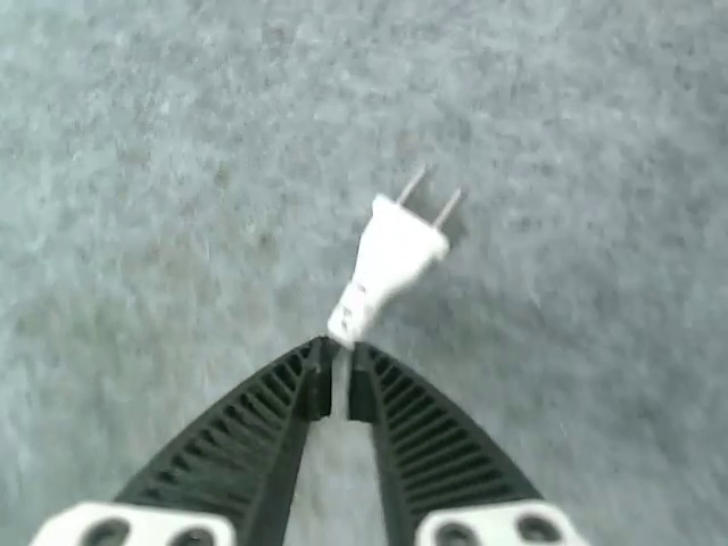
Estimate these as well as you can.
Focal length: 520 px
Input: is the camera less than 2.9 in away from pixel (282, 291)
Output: No.
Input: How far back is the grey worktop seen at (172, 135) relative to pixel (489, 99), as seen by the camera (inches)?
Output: 1.2 in.
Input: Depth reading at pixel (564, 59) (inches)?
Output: 6.1 in.
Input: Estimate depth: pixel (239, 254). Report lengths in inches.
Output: 6.8 in.
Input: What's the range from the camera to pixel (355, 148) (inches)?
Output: 6.5 in.
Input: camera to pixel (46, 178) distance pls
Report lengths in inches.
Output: 7.9 in.
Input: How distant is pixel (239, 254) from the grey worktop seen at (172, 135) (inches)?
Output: 2.2 in.
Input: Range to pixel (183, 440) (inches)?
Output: 3.6 in.
